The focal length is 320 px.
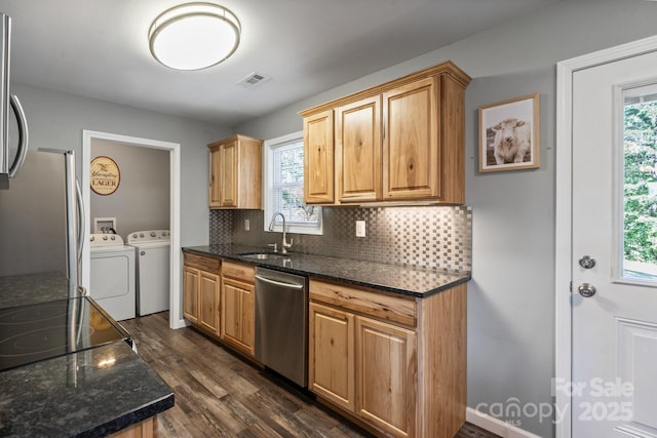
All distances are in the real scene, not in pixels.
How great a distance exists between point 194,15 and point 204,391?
2427 millimetres

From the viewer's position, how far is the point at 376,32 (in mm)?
2014

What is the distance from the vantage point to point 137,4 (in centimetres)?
174

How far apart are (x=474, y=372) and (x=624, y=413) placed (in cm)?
69

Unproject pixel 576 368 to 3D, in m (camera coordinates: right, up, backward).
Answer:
(1.28, -0.77, -1.66)

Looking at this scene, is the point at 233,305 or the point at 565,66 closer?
the point at 565,66

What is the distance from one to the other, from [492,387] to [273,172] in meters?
2.77

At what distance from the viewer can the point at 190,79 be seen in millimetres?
2721

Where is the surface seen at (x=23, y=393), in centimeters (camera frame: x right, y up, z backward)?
(-62, -36, -66)

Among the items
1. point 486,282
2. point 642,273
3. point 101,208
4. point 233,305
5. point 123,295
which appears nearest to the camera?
point 642,273

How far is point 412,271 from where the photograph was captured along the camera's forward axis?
2.17 meters

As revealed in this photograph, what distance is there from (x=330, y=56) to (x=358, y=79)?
1.53 ft

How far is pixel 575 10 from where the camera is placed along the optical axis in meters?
1.67

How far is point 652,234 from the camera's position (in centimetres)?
148

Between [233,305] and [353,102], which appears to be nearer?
[353,102]

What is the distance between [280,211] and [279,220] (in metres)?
0.10

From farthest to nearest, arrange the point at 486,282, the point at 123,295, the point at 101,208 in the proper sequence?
the point at 101,208 → the point at 123,295 → the point at 486,282

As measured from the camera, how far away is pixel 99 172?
463 centimetres

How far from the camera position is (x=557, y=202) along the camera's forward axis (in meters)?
1.71

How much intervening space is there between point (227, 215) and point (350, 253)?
2.14 meters

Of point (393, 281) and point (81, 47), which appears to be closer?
point (393, 281)

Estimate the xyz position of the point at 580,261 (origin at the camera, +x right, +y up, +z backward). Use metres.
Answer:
(1.29, -0.22, -1.66)

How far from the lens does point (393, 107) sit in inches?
80.7
